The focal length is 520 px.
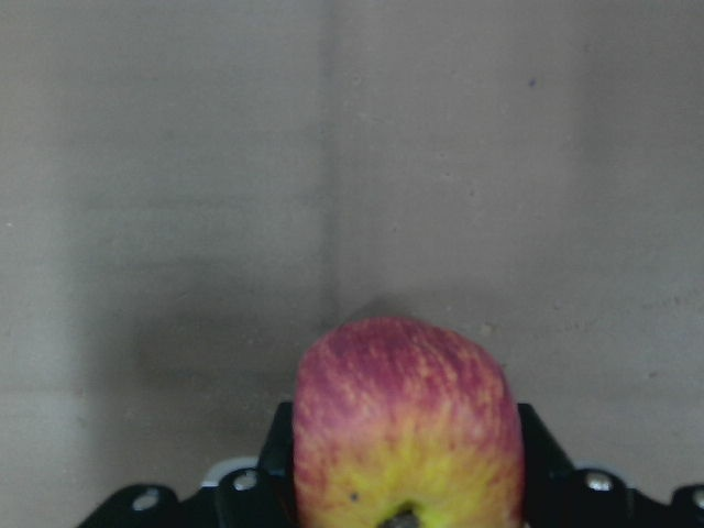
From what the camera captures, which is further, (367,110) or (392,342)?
(367,110)

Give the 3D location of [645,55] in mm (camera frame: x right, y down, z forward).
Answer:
(83, -61, 151)

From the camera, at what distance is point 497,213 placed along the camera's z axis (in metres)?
0.160

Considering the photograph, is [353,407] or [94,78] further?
[94,78]

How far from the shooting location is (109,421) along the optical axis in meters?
0.175

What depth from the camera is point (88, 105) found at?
15.8 centimetres

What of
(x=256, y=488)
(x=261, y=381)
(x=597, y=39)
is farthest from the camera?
(x=261, y=381)

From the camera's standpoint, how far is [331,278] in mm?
164

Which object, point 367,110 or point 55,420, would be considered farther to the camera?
point 55,420

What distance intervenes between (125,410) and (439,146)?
5.34 inches

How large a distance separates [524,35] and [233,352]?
0.133m

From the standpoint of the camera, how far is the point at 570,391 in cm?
16.9

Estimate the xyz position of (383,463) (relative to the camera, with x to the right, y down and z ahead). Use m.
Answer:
(0.004, 0.041, 0.104)

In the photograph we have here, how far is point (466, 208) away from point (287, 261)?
59 mm

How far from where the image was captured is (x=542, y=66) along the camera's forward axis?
0.152 m

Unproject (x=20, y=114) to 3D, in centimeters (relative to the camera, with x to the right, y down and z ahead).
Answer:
(-10.6, -4.6, 15.9)

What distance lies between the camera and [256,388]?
0.562 feet

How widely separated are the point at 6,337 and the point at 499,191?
169 mm

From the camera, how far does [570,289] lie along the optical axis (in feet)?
0.535

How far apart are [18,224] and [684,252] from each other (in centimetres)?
21.2

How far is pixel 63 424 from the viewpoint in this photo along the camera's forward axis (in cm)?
17.6

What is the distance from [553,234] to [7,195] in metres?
0.173

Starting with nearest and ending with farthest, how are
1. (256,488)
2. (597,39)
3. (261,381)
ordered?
(256,488)
(597,39)
(261,381)
